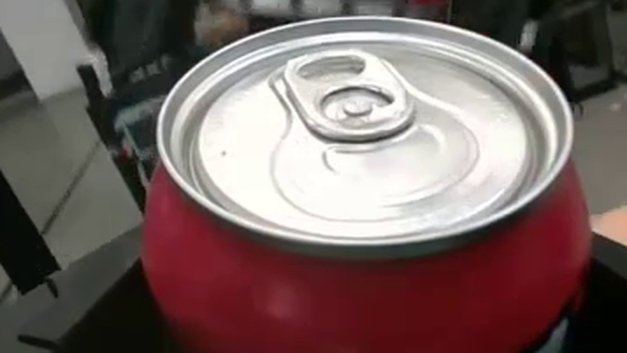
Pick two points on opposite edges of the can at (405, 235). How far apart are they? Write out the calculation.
Actual size ≈ 6.1 cm
Edge pixels: (144, 235), (589, 235)
Size in the image = 589 - 144 = 445 px
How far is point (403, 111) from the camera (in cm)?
7.9
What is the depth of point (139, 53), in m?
0.207
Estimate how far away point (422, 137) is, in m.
0.076
